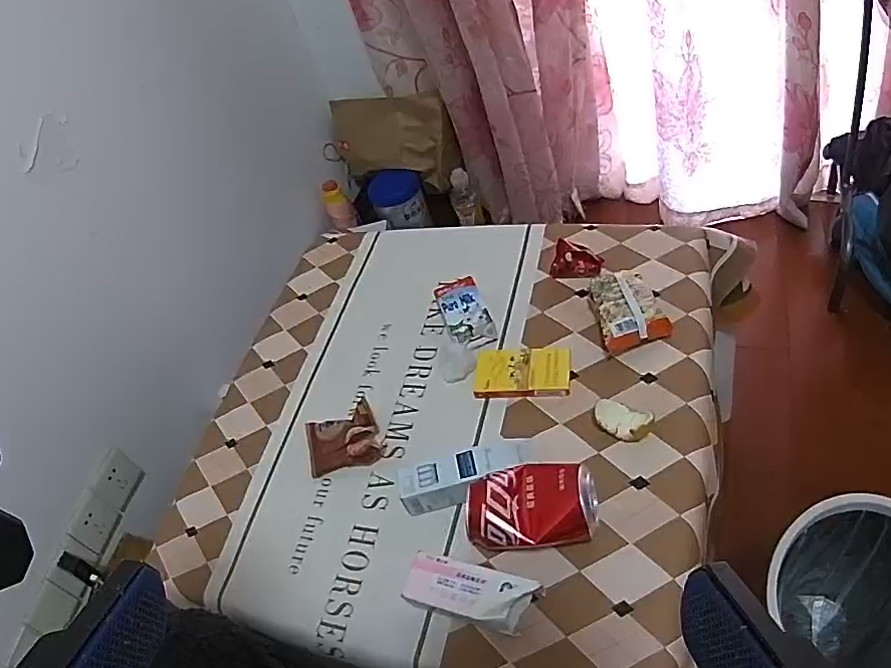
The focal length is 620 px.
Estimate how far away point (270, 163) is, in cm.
130.3
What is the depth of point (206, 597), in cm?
60.4
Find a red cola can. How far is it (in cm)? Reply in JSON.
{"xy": [533, 506], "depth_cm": 51.4}
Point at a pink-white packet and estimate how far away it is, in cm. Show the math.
Location: (473, 589)
Endpoints: (406, 577), (526, 608)
Size in pixels = √((526 − 406)² + (608 − 577)²) = 124 px
True size ≈ 10.5 cm
Depth = focal length × true size / size in pixels = 620 × 10.5 / 124 = 52.5 cm
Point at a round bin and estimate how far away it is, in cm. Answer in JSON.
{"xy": [865, 589], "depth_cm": 67.3}
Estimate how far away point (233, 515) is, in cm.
65.8
